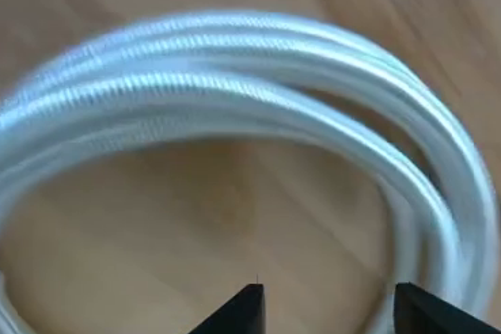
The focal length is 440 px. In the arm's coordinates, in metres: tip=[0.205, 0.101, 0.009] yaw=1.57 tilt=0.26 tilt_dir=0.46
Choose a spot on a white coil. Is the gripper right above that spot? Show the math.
White coil: pixel (198, 73)
Going straight down, the gripper lands at: (325, 255)
Offset right in the picture ≈ -0.029 m
Offset up in the picture ≈ 0.054 m
Picture right, in the arm's axes = (cos(yaw), sin(yaw)) = (cos(1.57), sin(1.57)) = (0.001, 1.000)
Picture up, in the arm's axes = (-sin(yaw), cos(yaw)) = (-1.000, 0.001)
Move = offset right × picture right + offset up × picture up = -0.029 × (0.001, 1.000) + 0.054 × (-1.000, 0.001) = (-0.054, -0.029) m
New position = tip + move = (0.205, 0.101) + (-0.054, -0.029) = (0.151, 0.072) m
Length of the move = √((-0.054)² + (-0.029)²) = 0.061 m
Lined up (within 0.02 m)? 0.061 ≥ 0.02, so no
